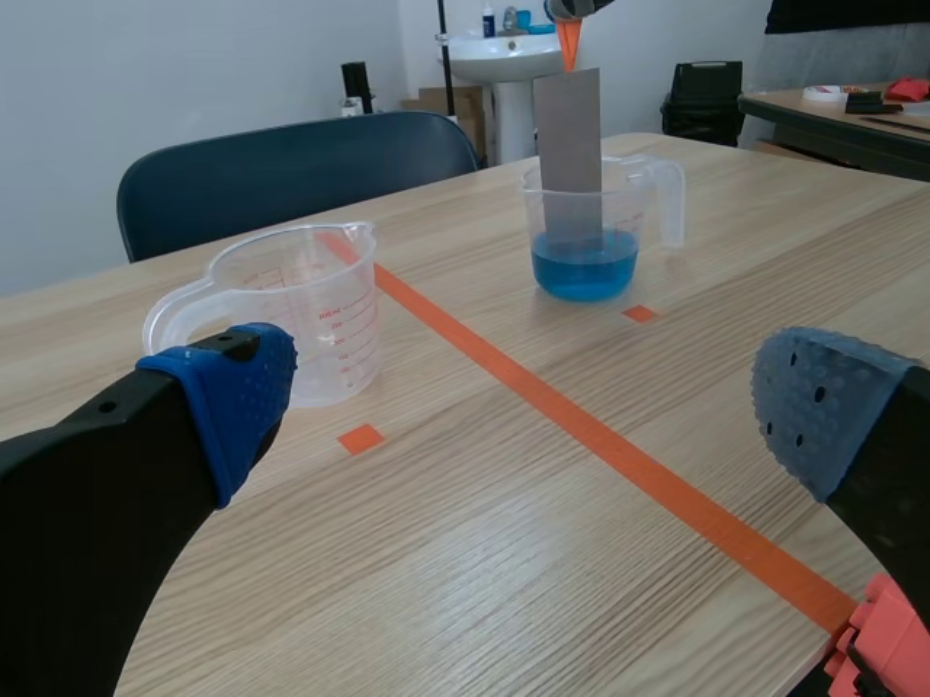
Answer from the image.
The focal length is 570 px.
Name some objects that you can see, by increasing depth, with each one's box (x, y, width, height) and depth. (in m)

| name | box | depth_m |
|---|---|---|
| clear plastic measuring cup | [144, 222, 237, 185] | 0.283 |
| clear plastic measuring cup | [523, 155, 163, 147] | 0.393 |
| black chair | [118, 112, 360, 149] | 0.652 |
| white tape roll | [804, 86, 45, 17] | 0.926 |
| white pedestal sink | [449, 33, 115, 131] | 2.326 |
| black chair | [661, 61, 84, 86] | 2.373 |
| cardboard box | [401, 86, 86, 75] | 2.679 |

